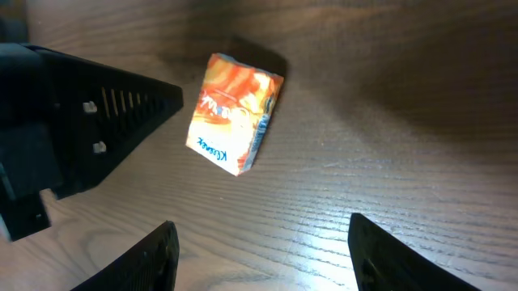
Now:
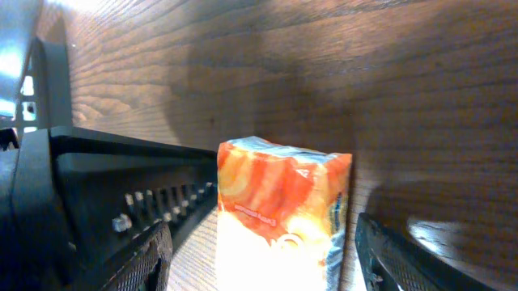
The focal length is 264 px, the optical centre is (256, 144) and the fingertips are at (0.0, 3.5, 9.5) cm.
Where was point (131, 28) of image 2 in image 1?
[119, 11]
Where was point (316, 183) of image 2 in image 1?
[263, 83]
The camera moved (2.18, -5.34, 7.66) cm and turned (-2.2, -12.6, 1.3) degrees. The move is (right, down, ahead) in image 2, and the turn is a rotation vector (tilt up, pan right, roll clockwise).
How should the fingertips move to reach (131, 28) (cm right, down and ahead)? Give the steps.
Same point in image 1: (119, 11)
Lens distortion: small
Corrected for the turn = (119, 11) rotated by (2.2, 12.6, -1.3) degrees = (182, 12)
Parallax in x = 182 - 131 = 51 px
Pixels from centre = 182 - 256 = -74 px
Depth = (focal length * move right - pixels from centre * move ahead) / parallax = (264 * 2.18 - (-74) * 7.66) / 51 = (575.52 - (-566.84)) / 51 = 1142.36 / 51 = 22.4 cm
Right of the camera ~ -10.8 cm
Down from the camera ~ -10.0 cm
Offset = (right, down, depth) - fingertips = (-10.8, -10.0, 22.4) - (0.0, 3.5, 9.5) = (-10.8, -13.5, 12.9) cm
Is that point where the fingertips would close? no
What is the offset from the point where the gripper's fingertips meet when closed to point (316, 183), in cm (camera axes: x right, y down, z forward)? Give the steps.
Same point in image 1: (263, 83)
Lens distortion: small
Corrected for the turn = (263, 83) rotated by (2.2, 12.6, -1.3) degrees = (321, 69)
Parallax in y = 69 - 183 = -114 px
Pixels from centre = 69 - 144 = -75 px
Depth = (focal length * move down - pixels from centre * move ahead) / parallax = (264 * (-5.34) - (-75) * 7.66) / (-114) = (-1409.76 - (-574.5)) / (-114) = -835.26 / (-114) = 7.3 cm
Right of the camera = (x - centre x) * depth / focal length = (316 - 256) * 7.3 / 264 = 1.7 cm
Down from the camera = (y - centre y) * depth / focal length = (183 - 144) * 7.3 / 264 = 1.1 cm
Offset = (right, down, depth) - fingertips = (1.7, 1.1, 7.3) - (0.0, 3.5, 9.5) = (1.7, -2.4, -2.2) cm
Is that point where the fingertips would close? no
